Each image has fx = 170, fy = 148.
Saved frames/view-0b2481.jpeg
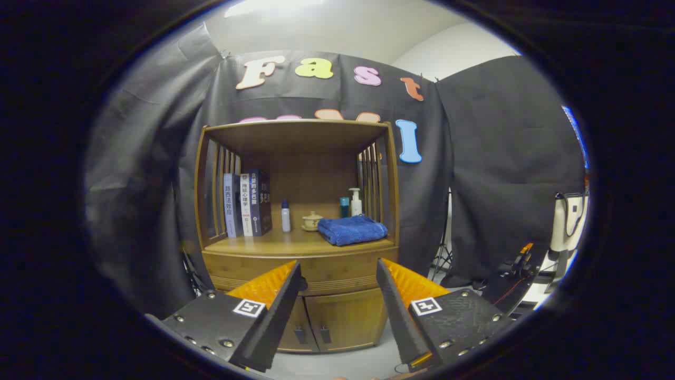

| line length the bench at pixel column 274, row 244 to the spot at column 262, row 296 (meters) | 0.427 |
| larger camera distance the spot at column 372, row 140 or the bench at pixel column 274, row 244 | spot at column 372, row 140 |
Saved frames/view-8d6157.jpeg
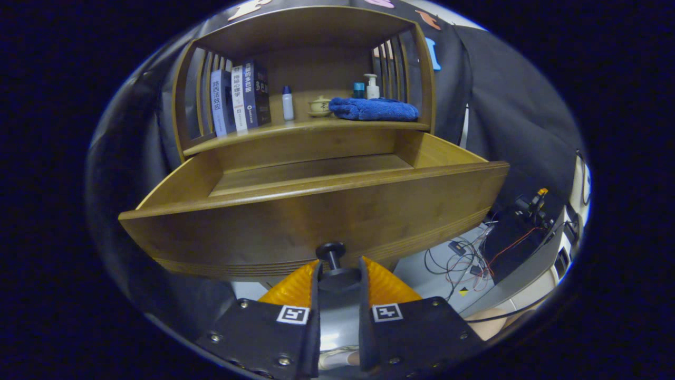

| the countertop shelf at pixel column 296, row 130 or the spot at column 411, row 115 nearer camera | countertop shelf at pixel column 296, row 130 |
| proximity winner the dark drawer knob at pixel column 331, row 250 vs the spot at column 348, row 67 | dark drawer knob at pixel column 331, row 250 |
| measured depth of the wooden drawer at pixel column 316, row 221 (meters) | 0.129 |
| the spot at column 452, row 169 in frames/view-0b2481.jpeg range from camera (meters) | 1.019 |
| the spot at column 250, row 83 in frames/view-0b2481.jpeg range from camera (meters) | 0.698 |
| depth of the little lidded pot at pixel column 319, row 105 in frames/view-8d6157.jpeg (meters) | 0.446 |
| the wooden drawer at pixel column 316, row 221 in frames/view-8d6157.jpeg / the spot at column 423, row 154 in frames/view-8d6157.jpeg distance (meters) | 0.312 |
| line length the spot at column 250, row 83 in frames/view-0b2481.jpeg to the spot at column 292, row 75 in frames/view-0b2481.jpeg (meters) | 0.268 |
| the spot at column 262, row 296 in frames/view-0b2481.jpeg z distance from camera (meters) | 0.079 |
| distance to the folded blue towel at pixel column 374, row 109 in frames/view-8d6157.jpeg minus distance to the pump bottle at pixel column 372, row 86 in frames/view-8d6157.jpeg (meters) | -0.160 |
